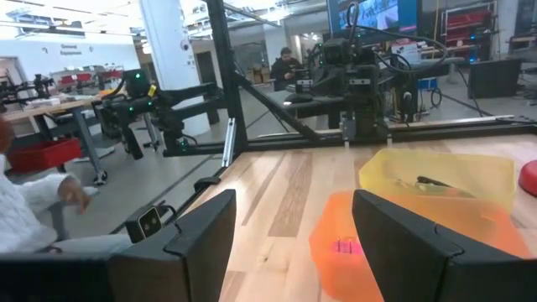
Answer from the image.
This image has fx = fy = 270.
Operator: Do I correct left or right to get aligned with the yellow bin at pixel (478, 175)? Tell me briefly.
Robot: The lateral correction needed for the yellow bin at pixel (478, 175) is to the right.
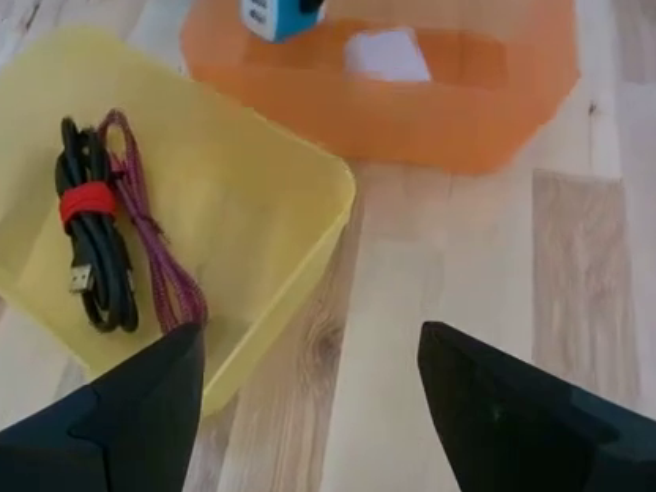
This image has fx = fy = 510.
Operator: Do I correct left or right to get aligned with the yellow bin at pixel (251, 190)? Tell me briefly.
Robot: The lateral correction needed for the yellow bin at pixel (251, 190) is to the left.
